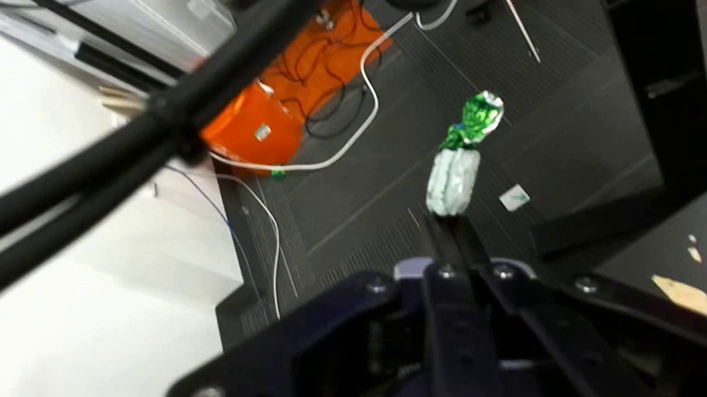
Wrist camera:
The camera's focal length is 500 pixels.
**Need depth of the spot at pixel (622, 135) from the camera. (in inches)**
approximately 45.2 inches

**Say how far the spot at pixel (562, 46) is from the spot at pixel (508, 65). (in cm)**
approximately 14.4 centimeters

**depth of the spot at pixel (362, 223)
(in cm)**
approximately 150.2 centimeters

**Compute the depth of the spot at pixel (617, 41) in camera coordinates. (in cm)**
approximately 57.4 centimeters

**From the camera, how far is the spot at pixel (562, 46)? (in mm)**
approximately 1340 millimeters

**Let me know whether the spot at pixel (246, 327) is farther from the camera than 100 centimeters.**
yes

